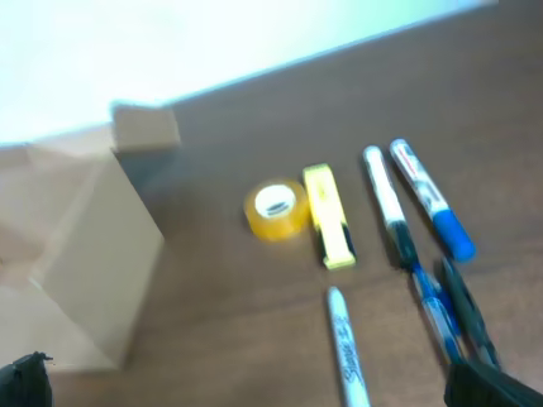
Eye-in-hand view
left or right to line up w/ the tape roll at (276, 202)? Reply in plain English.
In this image, the tape roll at (276, 202) sits on the gripper's right.
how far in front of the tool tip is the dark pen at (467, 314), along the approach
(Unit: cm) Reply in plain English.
The gripper's remaining advance to be level with the dark pen at (467, 314) is 12.9 centimetres.
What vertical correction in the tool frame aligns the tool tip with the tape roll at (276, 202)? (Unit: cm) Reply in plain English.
The gripper's vertical error to the tape roll at (276, 202), expressed in its own frame, is 5.9 centimetres down.
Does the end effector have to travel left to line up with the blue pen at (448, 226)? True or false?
False
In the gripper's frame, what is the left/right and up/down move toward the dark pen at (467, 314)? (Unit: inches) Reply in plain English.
To center the dark pen at (467, 314) on the tool axis, the gripper moves 5.0 inches to the right and 3.1 inches down.
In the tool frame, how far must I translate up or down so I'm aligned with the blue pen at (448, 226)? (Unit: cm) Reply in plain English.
For the arm to point straight at the blue pen at (448, 226), its up/down shift in gripper coordinates is 4.8 centimetres down.
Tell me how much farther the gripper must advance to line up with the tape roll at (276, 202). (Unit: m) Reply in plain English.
Ignoring sideways offset, the tape roll at (276, 202) is ahead of the fingertips along the gripper's axis by 0.261 metres.
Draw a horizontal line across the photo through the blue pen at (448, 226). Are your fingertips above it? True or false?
False.
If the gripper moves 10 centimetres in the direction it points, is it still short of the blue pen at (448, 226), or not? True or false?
True
